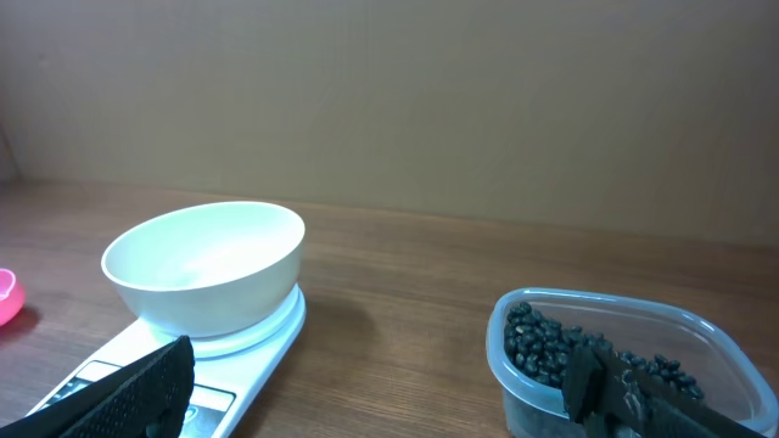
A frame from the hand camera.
In the image, to move the white bowl at (201, 268) to the white scale at (239, 357), is the direction down or up?

Down.

Tell me: right or left, which direction moves the gripper away from the white bowl at (201, 268)?

Right.

Seen in this image, does the gripper lie right or left of the white scale at (239, 357)?

Right.

